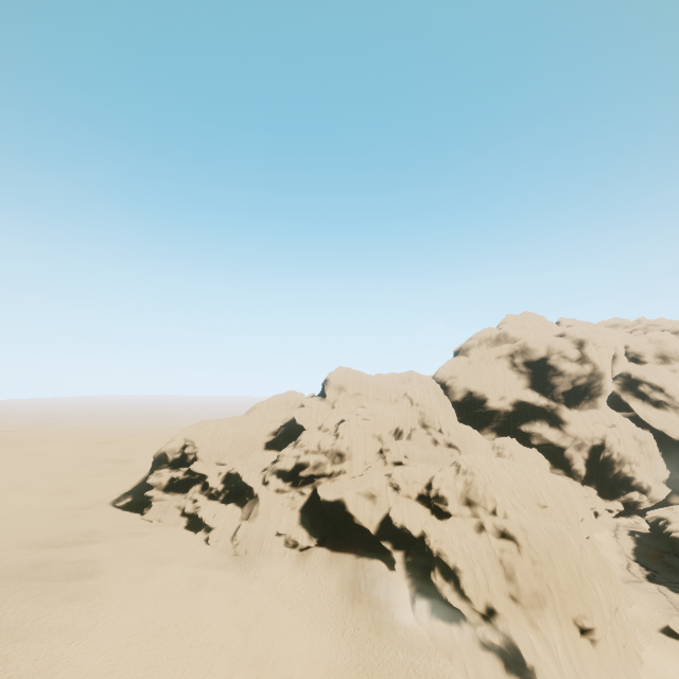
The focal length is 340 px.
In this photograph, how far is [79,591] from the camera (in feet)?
99.3

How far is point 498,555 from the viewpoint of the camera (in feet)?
107

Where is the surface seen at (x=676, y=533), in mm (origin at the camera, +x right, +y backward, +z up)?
(48183, -48562, -27696)

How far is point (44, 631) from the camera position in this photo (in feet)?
78.9

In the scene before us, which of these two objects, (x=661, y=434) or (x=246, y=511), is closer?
(x=246, y=511)

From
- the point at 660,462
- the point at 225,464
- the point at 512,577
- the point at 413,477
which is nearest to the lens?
the point at 512,577

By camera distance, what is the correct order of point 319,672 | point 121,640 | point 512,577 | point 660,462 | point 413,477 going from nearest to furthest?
point 121,640 < point 319,672 < point 512,577 < point 413,477 < point 660,462

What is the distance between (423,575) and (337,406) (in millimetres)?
34831

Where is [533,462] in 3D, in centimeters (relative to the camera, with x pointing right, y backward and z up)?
(3639, -6381, -2303)

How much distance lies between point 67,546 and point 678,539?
8402cm

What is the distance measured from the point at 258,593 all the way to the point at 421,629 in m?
16.6

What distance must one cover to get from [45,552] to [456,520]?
51299 millimetres

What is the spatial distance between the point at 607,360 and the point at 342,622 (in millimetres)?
74406

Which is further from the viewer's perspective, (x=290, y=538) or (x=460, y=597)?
(x=290, y=538)

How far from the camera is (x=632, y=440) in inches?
2717

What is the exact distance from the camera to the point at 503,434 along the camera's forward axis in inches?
3017

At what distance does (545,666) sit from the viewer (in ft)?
81.0

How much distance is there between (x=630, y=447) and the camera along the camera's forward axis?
67.4m

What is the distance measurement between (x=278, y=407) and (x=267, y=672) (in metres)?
56.9

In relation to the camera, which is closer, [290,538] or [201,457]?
[290,538]

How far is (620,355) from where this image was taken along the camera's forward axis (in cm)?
7856

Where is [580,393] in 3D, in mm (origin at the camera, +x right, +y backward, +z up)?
(52609, -74000, -11678)

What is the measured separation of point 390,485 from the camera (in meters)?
45.8
